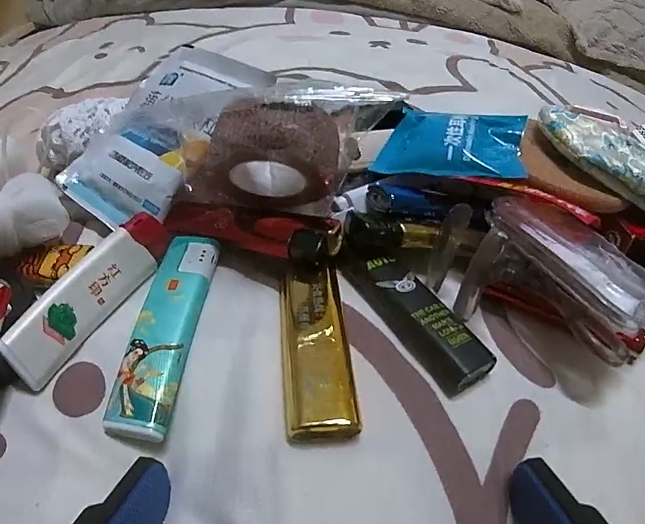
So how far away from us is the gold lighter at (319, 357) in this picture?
about 4.7 inches
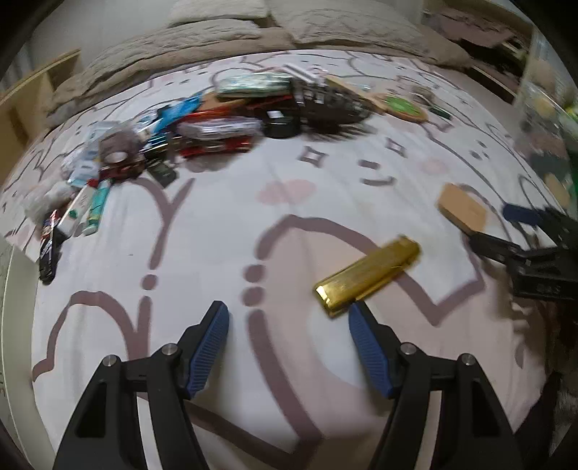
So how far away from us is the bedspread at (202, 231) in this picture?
about 6.0 inches
